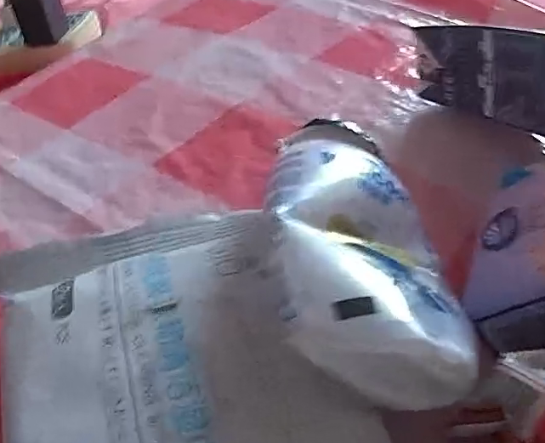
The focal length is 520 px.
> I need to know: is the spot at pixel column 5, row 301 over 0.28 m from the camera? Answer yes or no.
no
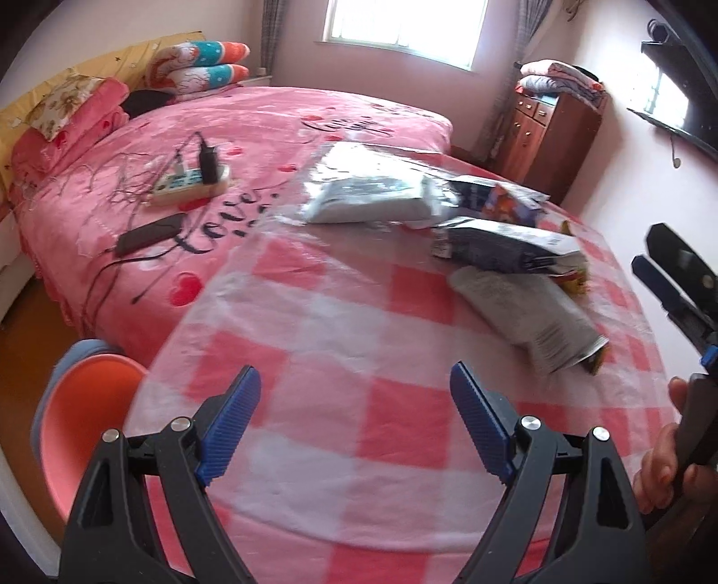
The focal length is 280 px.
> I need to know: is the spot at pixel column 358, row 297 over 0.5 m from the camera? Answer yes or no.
no
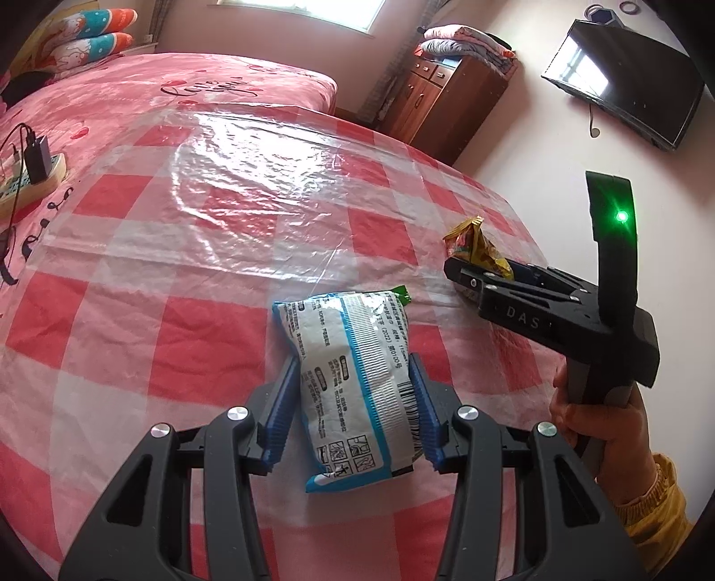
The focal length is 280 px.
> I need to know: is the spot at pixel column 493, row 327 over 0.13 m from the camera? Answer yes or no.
yes
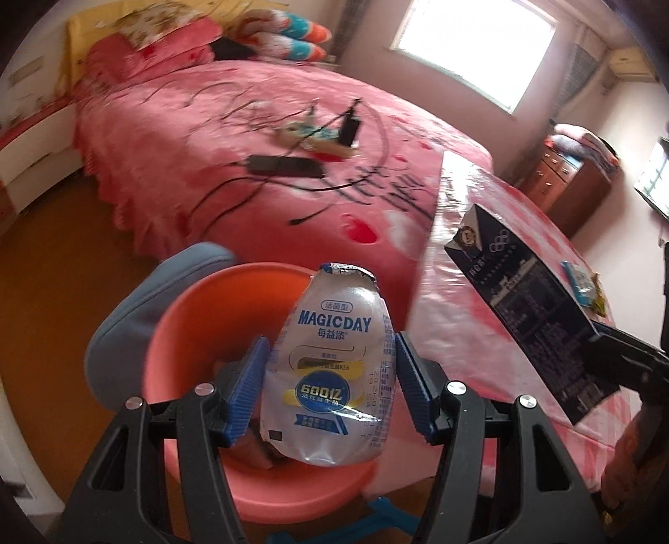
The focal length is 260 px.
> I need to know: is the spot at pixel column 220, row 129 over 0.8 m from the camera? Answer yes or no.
no
